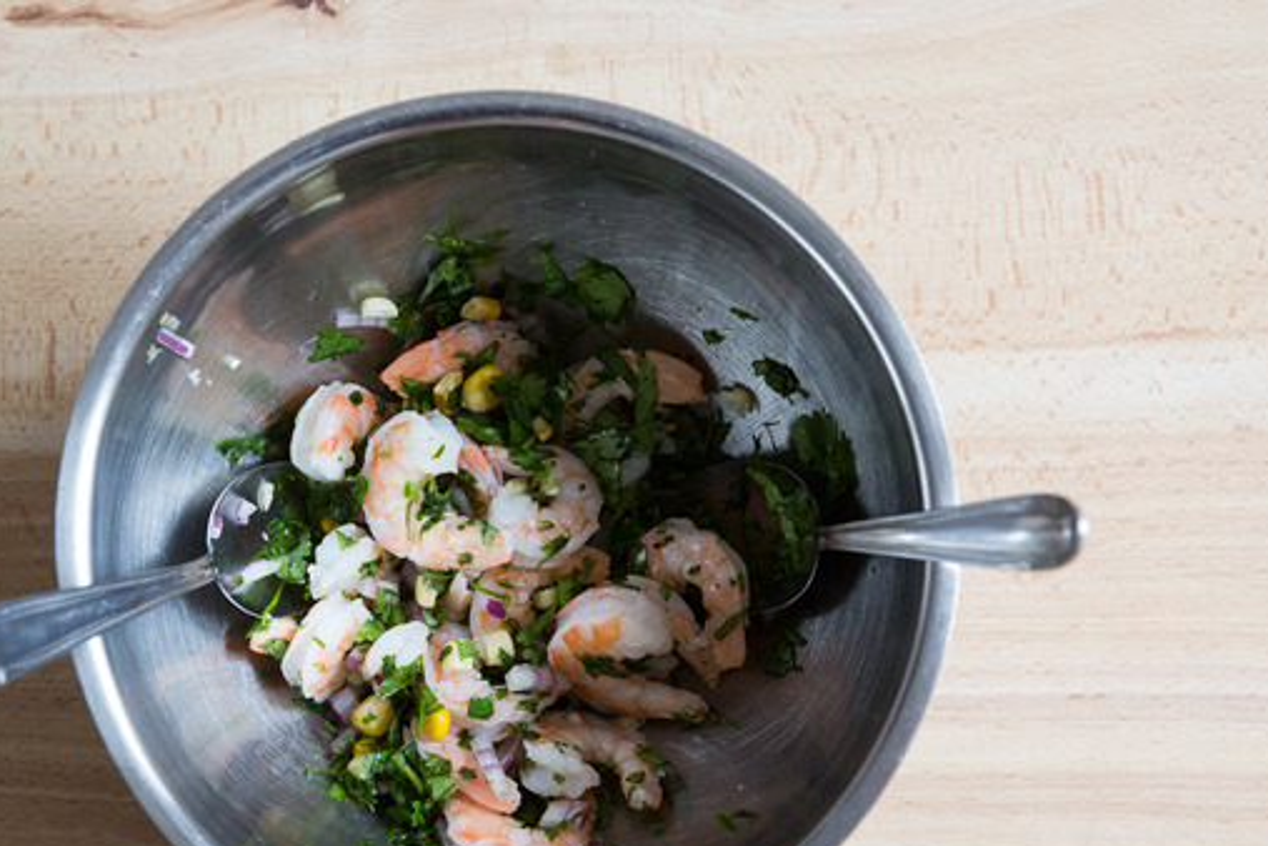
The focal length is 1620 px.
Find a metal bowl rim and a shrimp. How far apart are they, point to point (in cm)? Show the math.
Metal bowl rim: pixel (528, 116), depth ≈ 43.3 cm
Shrimp: pixel (716, 586), depth ≈ 48.9 cm
Offset in the image plane ≈ 14.0 cm
Depth offset = 48.9 - 43.3 = 5.6 cm
Total distance = sqrt(offset in the image plane^2 + depth offset^2) = sqrt(14.0^2 + 5.6^2) = 15.1 cm
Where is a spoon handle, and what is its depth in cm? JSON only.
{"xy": [48, 624], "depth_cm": 40.9}
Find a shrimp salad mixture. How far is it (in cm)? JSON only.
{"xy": [518, 554], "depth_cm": 49.9}
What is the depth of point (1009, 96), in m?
0.564
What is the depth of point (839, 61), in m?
0.561
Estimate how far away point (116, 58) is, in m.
0.567
